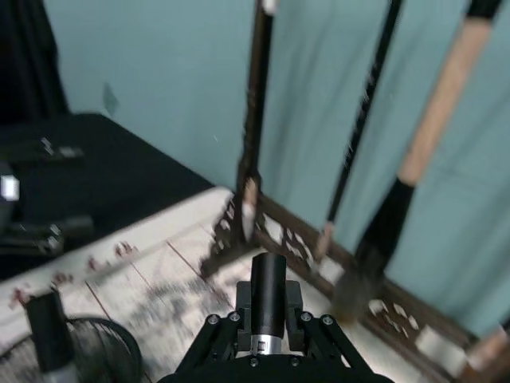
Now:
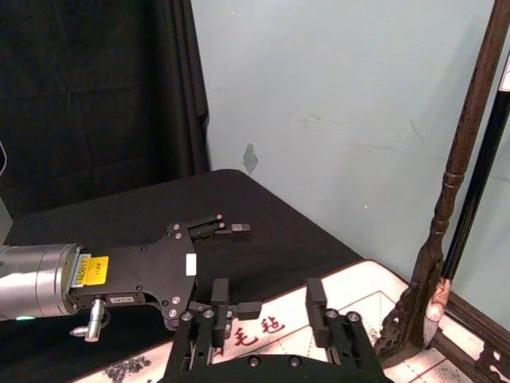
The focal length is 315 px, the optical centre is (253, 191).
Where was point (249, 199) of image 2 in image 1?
[109, 140]
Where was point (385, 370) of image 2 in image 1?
[222, 269]
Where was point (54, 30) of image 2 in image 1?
out of view
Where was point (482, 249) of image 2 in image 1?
[297, 163]
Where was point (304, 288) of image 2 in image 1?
[158, 214]
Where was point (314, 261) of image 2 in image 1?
[170, 192]
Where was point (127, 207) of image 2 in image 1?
out of view
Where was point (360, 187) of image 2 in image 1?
[209, 120]
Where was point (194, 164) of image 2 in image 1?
[48, 109]
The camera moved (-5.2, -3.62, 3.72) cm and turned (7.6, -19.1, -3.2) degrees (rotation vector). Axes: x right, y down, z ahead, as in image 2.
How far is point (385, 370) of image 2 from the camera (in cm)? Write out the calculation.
Match in image 1: (222, 269)
Lens distortion: small
Corrected for the turn = (222, 269) rotated by (-7.6, 19.1, 3.2) degrees = (324, 319)
Parallax in x = 324 - 385 = -61 px
Pixels from centre = 324 - 253 = 71 px
Depth = (focal length × move right - pixels from centre × move ahead) / parallax = (315 × (-5.2) - 71 × 3.72) / (-61) = (-1638 - 264.12) / (-61) = -1902.12 / (-61) = 31.2 cm
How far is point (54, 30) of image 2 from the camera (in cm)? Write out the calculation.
Match in image 1: out of view, so can't triangulate
Depth ≈ 65.3 cm
